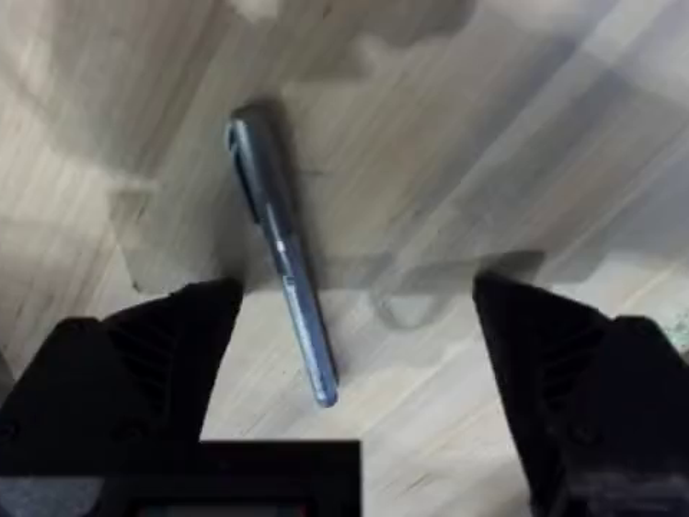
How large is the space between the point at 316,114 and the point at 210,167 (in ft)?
0.132

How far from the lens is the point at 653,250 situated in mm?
199

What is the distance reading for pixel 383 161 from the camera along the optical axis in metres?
0.175

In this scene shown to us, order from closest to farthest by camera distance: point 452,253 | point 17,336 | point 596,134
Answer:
point 596,134, point 452,253, point 17,336

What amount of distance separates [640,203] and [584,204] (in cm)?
2.0

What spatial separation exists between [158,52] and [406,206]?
0.304 ft

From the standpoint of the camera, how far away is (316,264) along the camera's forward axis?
0.660ft

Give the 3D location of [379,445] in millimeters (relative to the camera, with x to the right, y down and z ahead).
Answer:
(18, 98, 275)

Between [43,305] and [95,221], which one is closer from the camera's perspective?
[95,221]

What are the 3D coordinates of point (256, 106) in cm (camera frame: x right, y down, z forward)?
(-2.7, -4.7, 16.3)

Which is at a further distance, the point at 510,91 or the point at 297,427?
the point at 297,427

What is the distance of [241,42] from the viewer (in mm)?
151

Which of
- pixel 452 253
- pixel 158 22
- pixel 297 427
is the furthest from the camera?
pixel 297 427

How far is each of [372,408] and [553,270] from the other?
109 millimetres

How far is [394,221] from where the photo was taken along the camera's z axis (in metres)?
0.190

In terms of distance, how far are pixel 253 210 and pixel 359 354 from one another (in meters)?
0.087

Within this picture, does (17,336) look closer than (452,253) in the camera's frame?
No

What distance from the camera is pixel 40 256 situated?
0.644 ft

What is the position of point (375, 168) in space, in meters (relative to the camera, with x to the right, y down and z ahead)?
(0.010, -0.030, 0.177)

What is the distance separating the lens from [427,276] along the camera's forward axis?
0.675 ft

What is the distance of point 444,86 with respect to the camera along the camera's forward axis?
0.525 feet

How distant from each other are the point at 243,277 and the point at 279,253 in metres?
0.025

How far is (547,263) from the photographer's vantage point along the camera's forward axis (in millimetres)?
203
